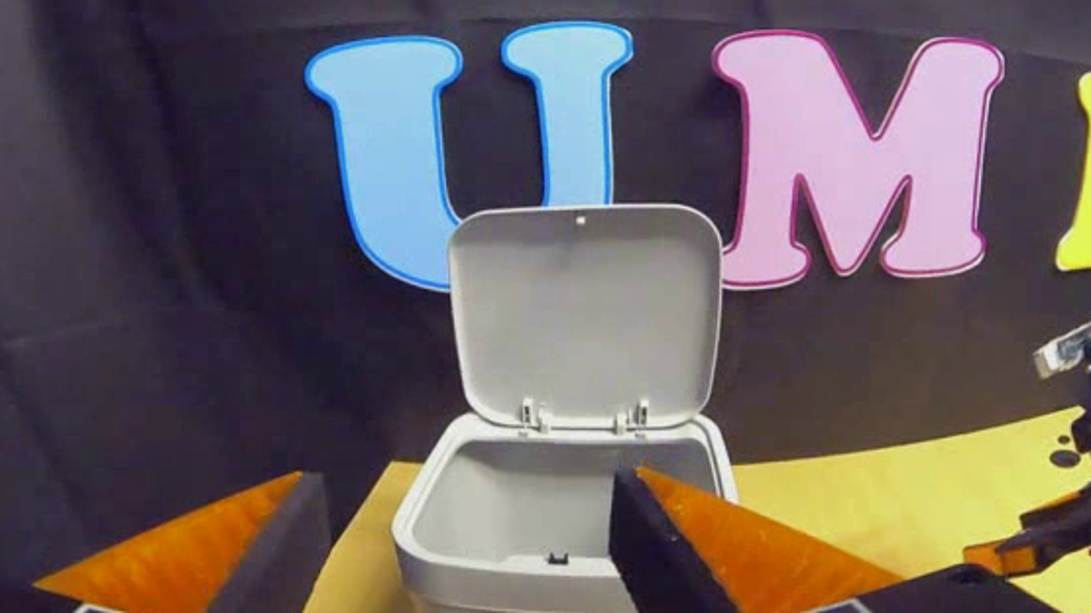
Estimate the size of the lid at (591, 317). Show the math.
True span ≈ 19.9 cm
Edge pixels: (454, 321), (718, 314)
Span in pixels = √((718 − 454)² + (321 − 314)²) = 264 px
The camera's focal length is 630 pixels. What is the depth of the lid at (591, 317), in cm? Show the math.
Depth = focal length × true span / span in pixels = 630 × 19.9 / 264 = 47.5 cm
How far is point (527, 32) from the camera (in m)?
0.61
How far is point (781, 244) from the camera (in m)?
0.63
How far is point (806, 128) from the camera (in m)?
0.59
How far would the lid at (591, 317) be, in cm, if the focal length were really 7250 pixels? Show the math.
Depth = focal length × true span / span in pixels = 7250 × 19.9 / 264 = 546.5 cm
